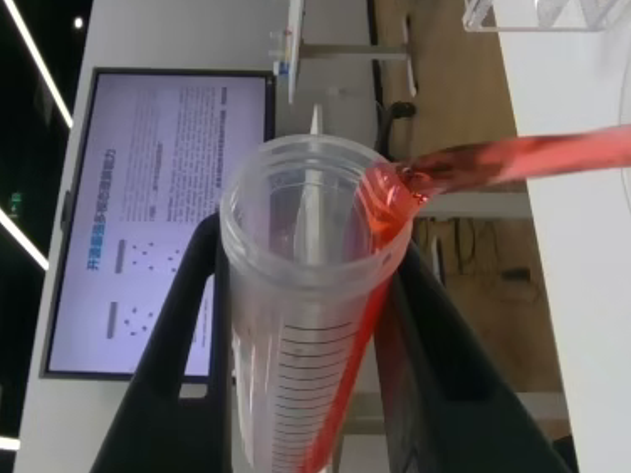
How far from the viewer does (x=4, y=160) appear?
466.1 centimetres

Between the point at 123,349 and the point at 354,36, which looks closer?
the point at 123,349

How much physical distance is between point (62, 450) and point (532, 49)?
10.071ft

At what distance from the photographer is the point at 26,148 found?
16.277ft

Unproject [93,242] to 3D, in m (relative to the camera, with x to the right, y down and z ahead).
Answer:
(-1.213, 0.032, 2.834)

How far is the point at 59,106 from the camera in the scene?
5.34 metres

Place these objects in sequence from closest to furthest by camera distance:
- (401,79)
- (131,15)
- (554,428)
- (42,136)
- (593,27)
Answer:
1. (593,27)
2. (554,428)
3. (401,79)
4. (131,15)
5. (42,136)

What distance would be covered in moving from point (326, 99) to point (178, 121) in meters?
1.11

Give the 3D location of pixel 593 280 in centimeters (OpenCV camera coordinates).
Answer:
(14.5, 2.4, 30.3)

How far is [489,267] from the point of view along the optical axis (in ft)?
6.96

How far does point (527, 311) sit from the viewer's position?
1829 millimetres

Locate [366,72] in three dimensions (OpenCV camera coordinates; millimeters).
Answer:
(344, -1141, 3897)

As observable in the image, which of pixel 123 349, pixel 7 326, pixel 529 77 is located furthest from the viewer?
pixel 7 326

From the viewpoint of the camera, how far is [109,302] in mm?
2738

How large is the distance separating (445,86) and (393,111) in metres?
0.47

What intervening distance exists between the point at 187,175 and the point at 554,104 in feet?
9.30

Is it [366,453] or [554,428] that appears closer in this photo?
[554,428]

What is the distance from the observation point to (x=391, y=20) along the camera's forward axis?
11.827ft

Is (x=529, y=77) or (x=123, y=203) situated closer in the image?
(x=529, y=77)

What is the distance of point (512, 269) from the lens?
6.282 ft

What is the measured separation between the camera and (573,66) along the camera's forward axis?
1.080ft

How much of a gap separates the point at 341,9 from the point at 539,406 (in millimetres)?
3336

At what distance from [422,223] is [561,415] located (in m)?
1.53
